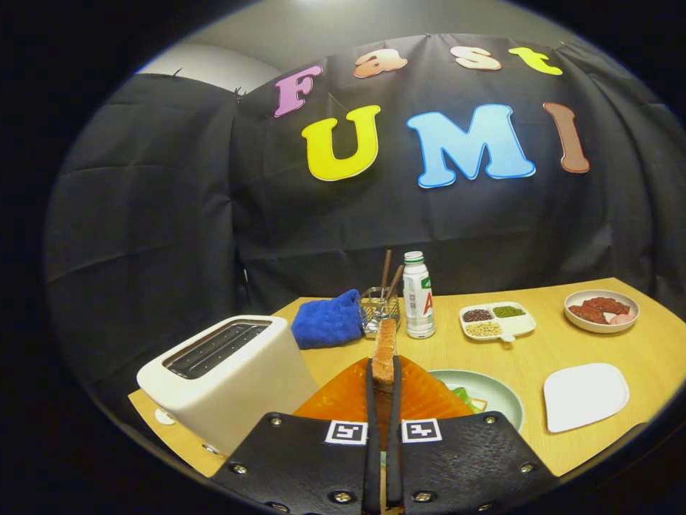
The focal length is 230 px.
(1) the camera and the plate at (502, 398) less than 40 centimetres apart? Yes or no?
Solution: yes
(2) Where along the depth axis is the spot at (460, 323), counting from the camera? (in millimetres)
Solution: About 458 millimetres.
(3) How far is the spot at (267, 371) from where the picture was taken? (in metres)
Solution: Close to 0.206 metres.
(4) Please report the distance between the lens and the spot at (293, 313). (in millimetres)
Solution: That's 720 millimetres.
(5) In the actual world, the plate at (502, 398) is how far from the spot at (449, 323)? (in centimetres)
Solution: Straight line: 29.9 centimetres.
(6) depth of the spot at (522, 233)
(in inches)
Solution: Roughly 20.0 inches from the viewpoint.
